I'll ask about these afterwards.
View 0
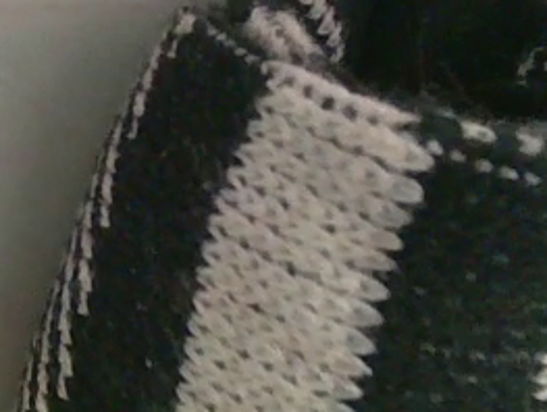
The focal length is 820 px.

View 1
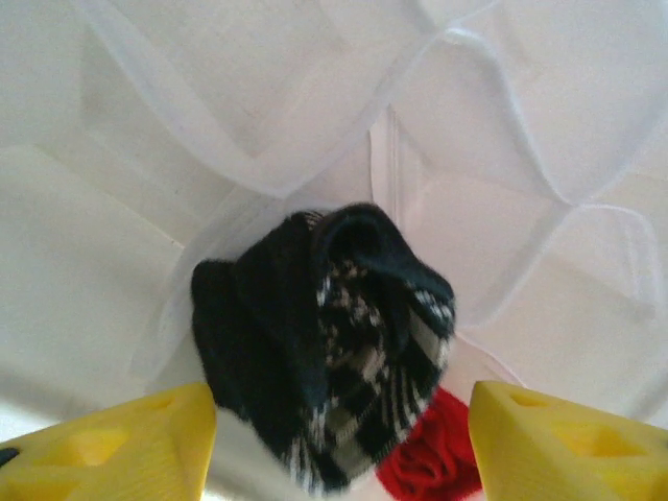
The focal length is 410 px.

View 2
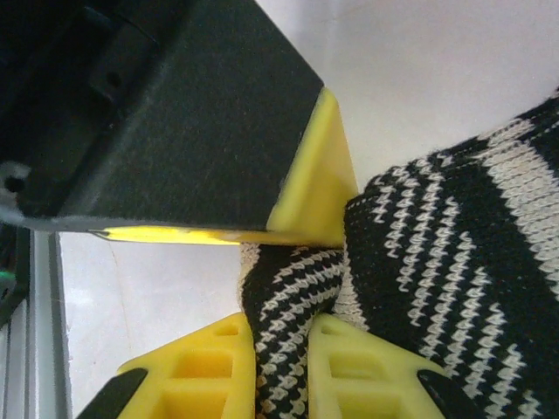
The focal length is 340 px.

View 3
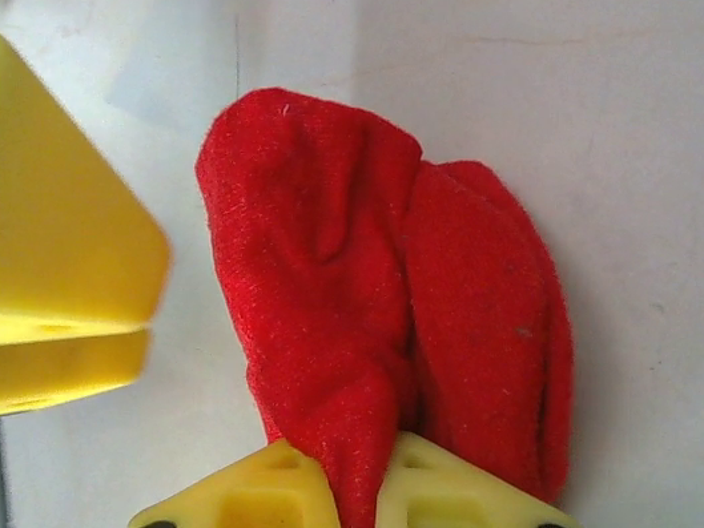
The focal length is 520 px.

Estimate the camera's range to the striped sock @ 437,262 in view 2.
7cm
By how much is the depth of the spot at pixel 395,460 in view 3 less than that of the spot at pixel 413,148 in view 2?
2cm
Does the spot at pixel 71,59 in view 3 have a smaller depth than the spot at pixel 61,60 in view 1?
no
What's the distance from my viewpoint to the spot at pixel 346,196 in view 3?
9cm
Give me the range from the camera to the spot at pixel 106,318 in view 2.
18cm
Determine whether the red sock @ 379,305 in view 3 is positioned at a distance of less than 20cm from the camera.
yes
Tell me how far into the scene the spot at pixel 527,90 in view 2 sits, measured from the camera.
9cm
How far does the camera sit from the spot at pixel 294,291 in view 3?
8cm
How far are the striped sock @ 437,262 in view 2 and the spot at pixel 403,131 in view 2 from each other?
5cm
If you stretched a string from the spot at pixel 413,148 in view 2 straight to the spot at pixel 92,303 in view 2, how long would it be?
19cm
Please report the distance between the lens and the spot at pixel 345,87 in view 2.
13cm
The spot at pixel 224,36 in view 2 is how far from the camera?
7cm
